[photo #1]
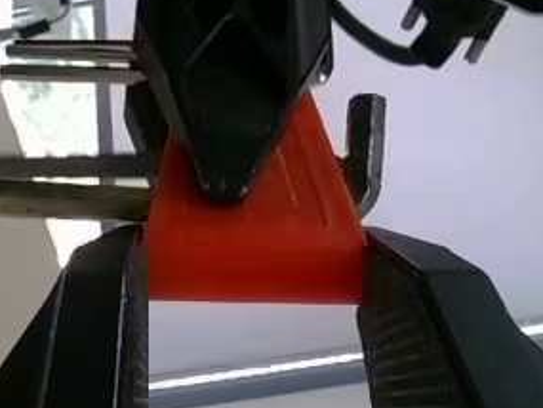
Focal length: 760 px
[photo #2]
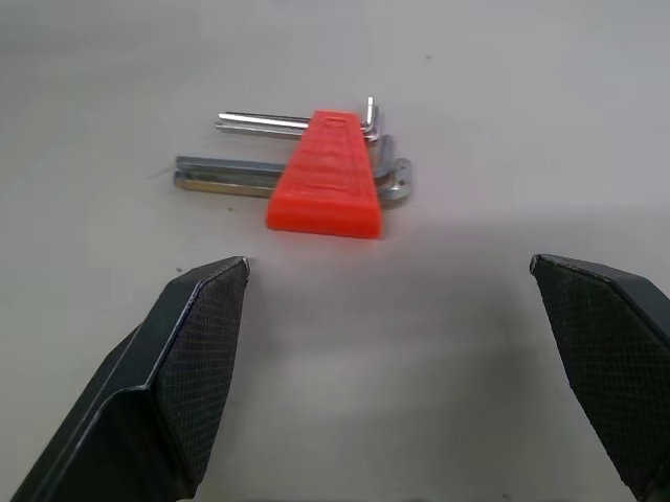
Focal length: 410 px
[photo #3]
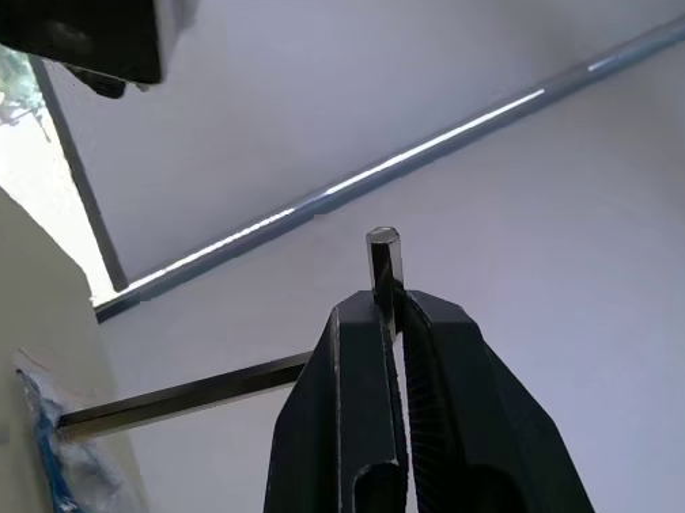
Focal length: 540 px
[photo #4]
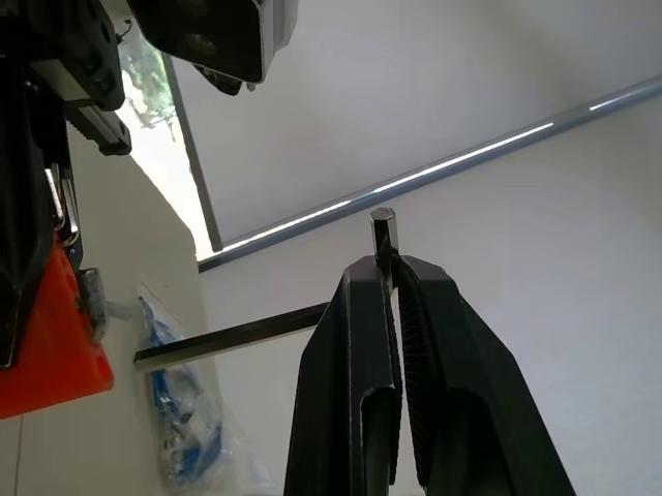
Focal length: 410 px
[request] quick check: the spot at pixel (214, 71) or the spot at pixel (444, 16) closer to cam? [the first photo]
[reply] The spot at pixel (214, 71)
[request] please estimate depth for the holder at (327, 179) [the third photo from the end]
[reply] 11.0 cm
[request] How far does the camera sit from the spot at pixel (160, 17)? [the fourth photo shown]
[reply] 12.2 cm
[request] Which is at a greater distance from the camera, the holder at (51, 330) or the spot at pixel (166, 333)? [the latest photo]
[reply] The spot at pixel (166, 333)
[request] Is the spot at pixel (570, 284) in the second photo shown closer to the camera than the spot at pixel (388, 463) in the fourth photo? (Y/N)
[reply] N
